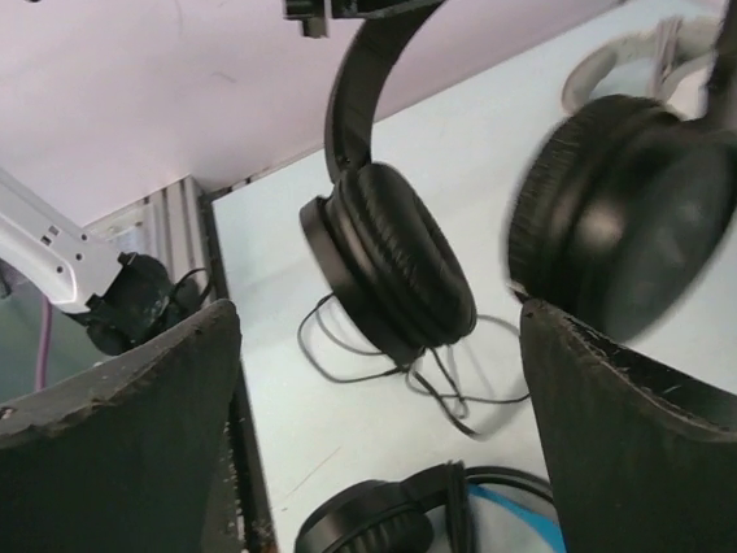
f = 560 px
- Which appears later when sweeping across the photo from left to right, the white headphones at [680, 43] or the earcup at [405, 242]?
= the white headphones
- If you numbered the earcup and the white headphones at [680, 43] from right to left, which would get number 1: the earcup or the white headphones at [680, 43]?
= the white headphones
- Turn the image upside down: which of the white headphones at [680, 43] or the earcup would now appear higher?
= the earcup
